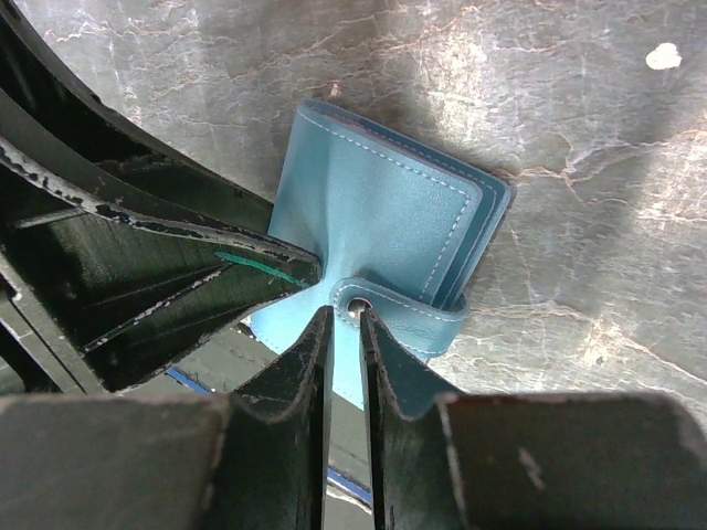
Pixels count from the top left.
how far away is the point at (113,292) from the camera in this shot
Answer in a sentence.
I'd estimate 12.9 centimeters.

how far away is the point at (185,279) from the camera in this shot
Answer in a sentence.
I'd estimate 13.6 centimeters.

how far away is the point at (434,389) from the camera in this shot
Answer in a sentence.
I'd estimate 8.1 centimeters.

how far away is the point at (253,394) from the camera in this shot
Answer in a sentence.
I'd estimate 7.9 centimeters.

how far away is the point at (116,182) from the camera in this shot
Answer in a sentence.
I'd estimate 11.2 centimeters.

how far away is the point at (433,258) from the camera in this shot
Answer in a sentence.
I'd estimate 14.0 centimeters.

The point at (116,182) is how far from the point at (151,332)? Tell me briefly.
5.4 centimeters

